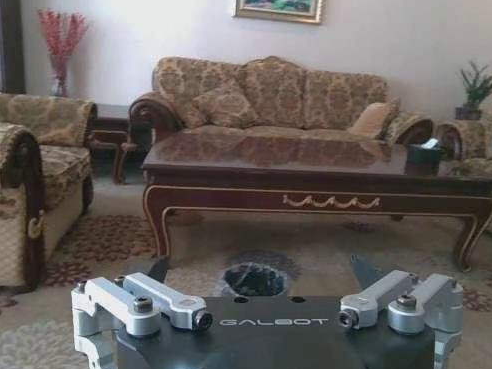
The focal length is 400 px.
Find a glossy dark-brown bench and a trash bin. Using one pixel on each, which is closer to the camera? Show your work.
Glossy dark-brown bench: pixel (319, 172), depth ≈ 170.9 cm
Trash bin: pixel (256, 277), depth ≈ 136.7 cm
Depths: 136.7 < 170.9
Closer: trash bin
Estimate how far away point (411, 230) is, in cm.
249.9
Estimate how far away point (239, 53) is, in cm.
358.6
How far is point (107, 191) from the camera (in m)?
2.773
